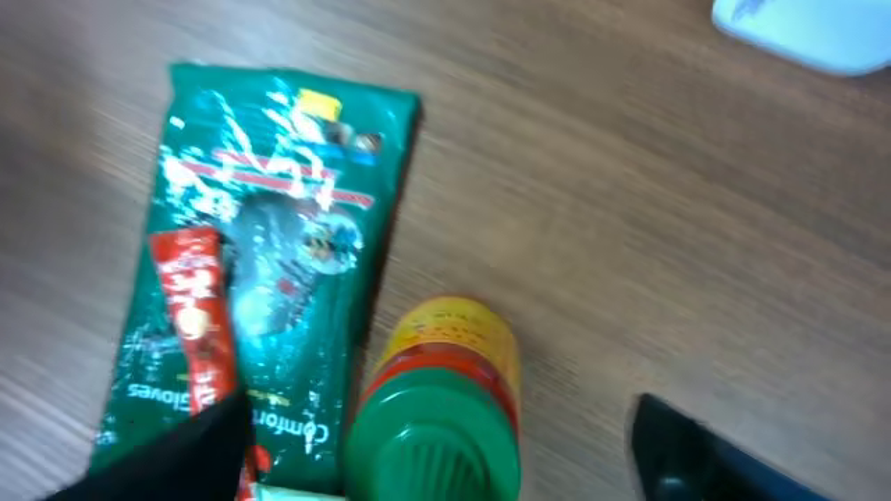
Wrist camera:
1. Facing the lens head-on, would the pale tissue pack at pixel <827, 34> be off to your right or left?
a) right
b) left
b) left
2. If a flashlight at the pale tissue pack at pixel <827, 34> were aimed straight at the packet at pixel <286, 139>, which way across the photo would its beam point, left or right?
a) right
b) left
b) left
